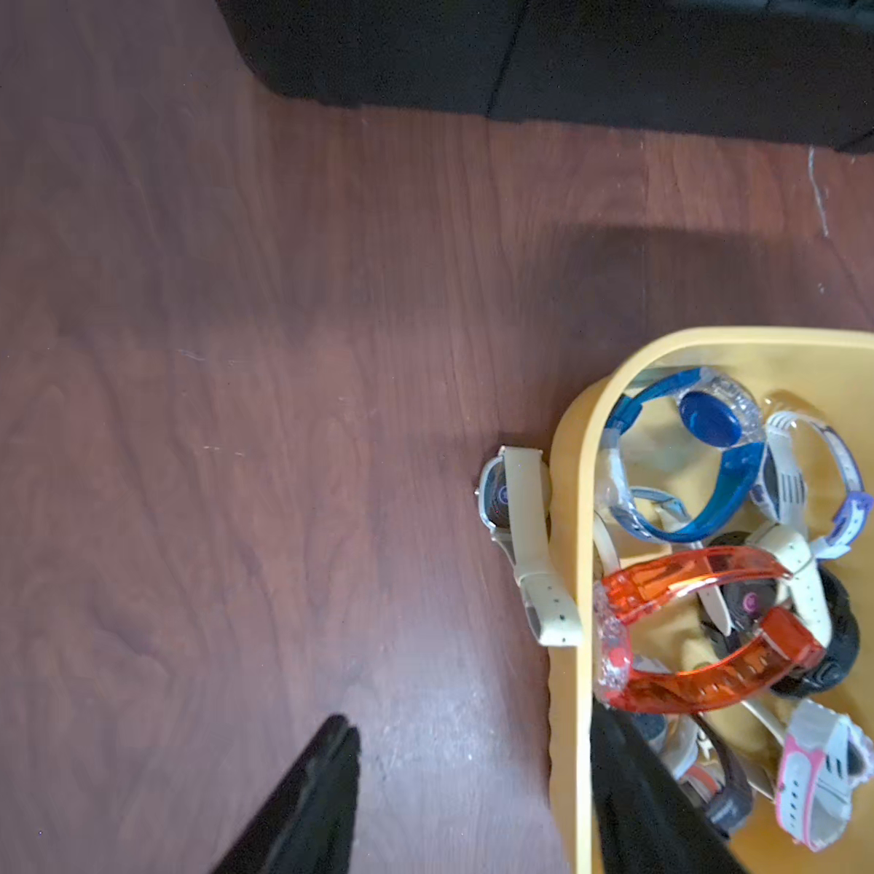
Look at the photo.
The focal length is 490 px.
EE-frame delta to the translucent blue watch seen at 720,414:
right 10.7 centimeters; up 0.0 centimeters; forward 14.0 centimeters
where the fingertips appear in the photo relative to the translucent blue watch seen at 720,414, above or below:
below
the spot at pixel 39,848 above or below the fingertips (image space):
below
